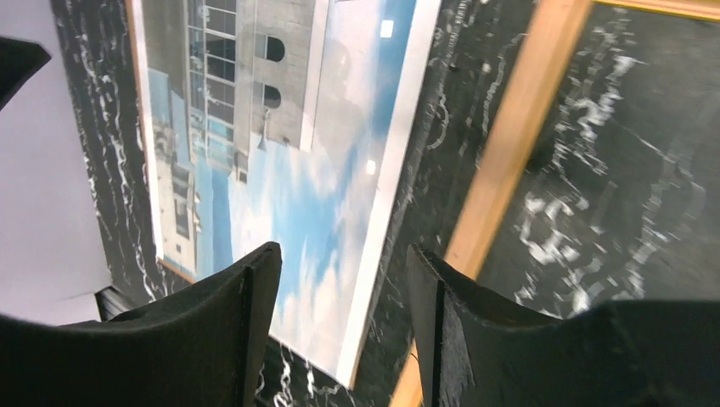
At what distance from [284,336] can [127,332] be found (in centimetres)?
34.9

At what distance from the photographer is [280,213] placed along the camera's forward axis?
32.2 cm

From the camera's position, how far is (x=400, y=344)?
30.0 centimetres

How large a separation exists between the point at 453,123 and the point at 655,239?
0.122 metres

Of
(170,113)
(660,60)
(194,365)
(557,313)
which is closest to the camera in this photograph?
(194,365)

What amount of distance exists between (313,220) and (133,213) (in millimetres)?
310

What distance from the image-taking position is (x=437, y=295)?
3.66 inches

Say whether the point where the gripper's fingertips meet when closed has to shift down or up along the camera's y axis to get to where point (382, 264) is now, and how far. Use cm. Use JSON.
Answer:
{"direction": "down", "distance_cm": 2.7}

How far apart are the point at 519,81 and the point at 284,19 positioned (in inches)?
6.51

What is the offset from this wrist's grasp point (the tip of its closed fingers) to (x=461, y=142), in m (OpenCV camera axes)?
(0.069, -0.057, 0.074)

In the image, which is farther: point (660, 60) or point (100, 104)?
point (100, 104)

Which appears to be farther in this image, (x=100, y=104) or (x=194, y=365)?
(x=100, y=104)

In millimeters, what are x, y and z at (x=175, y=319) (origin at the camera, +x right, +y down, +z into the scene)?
(-36, 22, 70)

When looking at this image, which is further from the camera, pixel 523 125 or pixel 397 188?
pixel 397 188

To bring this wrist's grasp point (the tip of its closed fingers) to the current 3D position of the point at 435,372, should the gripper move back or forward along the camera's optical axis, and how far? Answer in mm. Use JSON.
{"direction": "back", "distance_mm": 52}

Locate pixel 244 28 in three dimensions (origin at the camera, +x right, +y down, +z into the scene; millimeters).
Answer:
(-89, -137, 280)

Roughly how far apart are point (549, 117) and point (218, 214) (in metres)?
0.307

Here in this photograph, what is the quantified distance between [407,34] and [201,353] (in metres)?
0.204

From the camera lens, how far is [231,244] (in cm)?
37.6

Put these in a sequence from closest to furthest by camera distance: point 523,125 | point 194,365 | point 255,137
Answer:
1. point 194,365
2. point 523,125
3. point 255,137

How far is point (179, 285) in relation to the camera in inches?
18.57

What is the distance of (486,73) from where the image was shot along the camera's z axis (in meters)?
0.204

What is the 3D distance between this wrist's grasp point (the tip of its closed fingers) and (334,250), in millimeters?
155

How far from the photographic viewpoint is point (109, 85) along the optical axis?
0.410m

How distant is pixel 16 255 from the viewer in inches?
20.09

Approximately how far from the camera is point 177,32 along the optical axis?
0.322 meters

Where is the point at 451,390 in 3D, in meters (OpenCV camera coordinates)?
(0.020, 0.041, 0.081)
